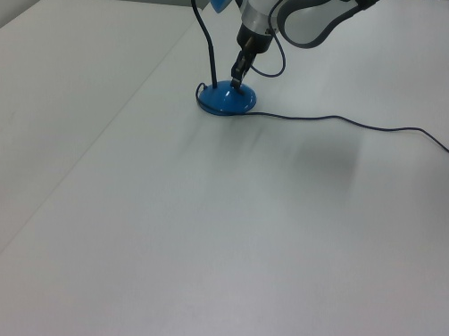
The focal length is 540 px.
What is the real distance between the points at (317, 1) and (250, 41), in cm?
21.7
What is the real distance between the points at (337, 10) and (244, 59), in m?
0.275
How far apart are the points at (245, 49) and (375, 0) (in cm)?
31.2
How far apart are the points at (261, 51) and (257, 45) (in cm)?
2.0
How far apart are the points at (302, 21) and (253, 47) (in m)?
0.194
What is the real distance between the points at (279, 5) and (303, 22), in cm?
12.4
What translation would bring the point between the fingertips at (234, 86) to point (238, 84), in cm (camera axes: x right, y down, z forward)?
0.9, -0.5, -1.7
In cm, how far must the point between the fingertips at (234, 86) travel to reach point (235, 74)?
8.5
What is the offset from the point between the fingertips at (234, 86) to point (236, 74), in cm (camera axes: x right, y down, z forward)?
-0.2, -2.1, -8.2
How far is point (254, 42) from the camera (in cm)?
114.2
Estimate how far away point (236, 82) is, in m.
1.251
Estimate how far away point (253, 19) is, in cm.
110.5
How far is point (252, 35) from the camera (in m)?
1.146
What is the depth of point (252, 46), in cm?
115.1
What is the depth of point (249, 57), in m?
1.172
